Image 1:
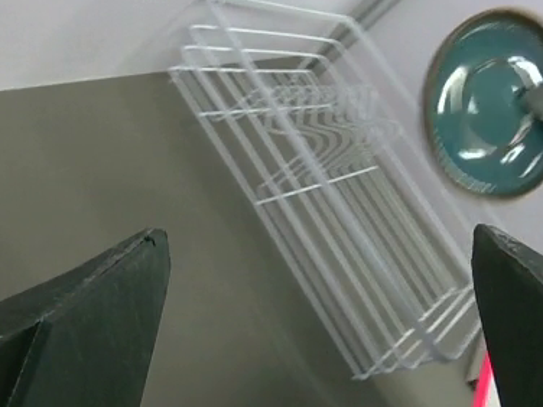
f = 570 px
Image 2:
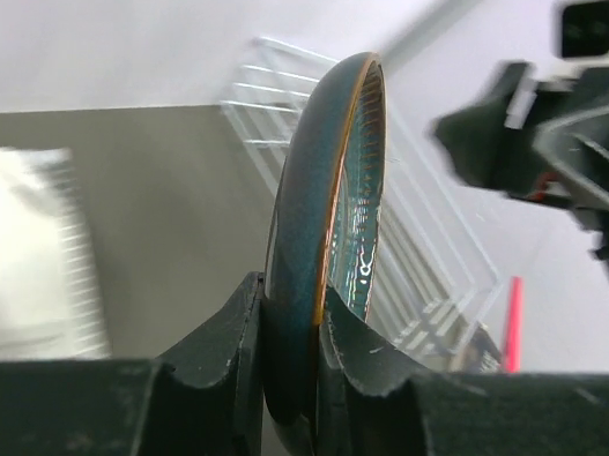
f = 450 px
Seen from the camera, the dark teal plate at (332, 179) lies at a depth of 101 mm.
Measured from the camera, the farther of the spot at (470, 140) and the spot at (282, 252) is the spot at (470, 140).
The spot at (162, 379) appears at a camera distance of 39 mm.
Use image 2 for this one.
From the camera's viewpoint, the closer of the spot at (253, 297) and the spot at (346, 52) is the spot at (253, 297).
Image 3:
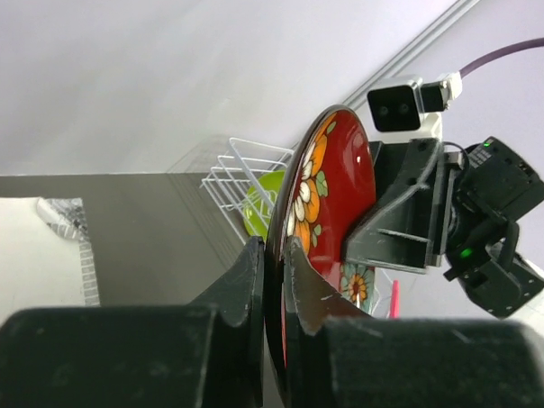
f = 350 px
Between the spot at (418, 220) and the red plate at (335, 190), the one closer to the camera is the red plate at (335, 190).
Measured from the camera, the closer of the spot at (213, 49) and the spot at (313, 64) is the spot at (213, 49).
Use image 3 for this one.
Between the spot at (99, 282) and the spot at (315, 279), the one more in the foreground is the spot at (315, 279).
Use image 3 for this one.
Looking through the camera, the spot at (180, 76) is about 414 mm away.
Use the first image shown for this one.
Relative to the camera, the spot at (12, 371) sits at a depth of 82 mm.
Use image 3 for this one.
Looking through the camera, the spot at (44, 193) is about 393 mm away.
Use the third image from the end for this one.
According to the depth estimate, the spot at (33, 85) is 483 mm from the camera.
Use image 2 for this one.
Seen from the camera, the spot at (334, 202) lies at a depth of 102 mm.
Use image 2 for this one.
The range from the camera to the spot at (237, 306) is 112 mm.
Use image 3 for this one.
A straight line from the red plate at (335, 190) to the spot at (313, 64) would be 466 mm long.
